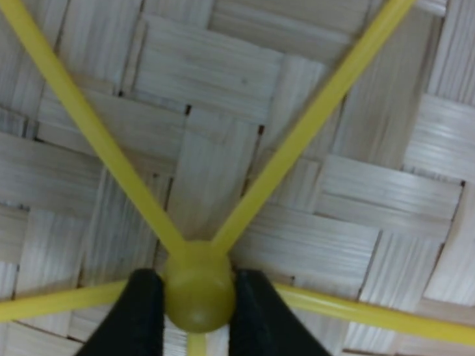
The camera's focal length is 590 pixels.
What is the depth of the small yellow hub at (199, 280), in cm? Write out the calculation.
Physical size: about 1.8 cm
Endpoints: (198, 241), (201, 332)
Size in pixels = sqrt((201 - 198)^2 + (332 - 241)^2) = 91 px
Depth = focal length * physical size / size in pixels = 590 * 1.8 / 91 = 11.7 cm
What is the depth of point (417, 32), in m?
0.112
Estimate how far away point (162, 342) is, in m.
0.106
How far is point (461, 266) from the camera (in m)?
0.123
